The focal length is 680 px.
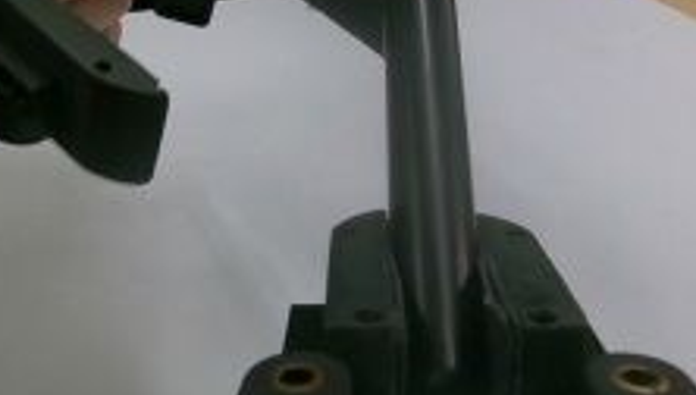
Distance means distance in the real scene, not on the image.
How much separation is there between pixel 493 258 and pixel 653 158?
30.1 cm

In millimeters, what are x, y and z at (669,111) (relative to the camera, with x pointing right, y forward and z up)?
(184, 387, 49)

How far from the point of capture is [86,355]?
259 millimetres

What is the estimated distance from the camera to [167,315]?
0.275 m

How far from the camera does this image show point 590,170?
344mm

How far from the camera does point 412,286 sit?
85 mm

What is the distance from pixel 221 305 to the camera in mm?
278

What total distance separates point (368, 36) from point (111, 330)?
0.156 m

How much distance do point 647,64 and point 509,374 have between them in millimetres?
415

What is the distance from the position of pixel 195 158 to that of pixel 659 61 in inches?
11.71

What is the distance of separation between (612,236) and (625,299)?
0.128ft

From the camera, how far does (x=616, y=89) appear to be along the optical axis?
40.9 cm

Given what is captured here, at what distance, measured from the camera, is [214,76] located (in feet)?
1.438

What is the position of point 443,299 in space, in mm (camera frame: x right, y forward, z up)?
(12, 83, -13)

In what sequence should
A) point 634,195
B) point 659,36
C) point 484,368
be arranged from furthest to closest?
point 659,36, point 634,195, point 484,368

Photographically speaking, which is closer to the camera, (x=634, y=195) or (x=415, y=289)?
(x=415, y=289)

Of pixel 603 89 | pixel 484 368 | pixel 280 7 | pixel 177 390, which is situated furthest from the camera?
pixel 280 7

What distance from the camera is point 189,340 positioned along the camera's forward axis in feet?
0.867

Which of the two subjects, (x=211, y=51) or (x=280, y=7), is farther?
(x=280, y=7)

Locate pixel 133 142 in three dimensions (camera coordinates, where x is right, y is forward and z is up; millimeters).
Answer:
(-39, 124, 10)

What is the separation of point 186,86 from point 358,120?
0.118m

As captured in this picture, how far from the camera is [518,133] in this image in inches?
14.76

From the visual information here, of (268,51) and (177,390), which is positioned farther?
(268,51)
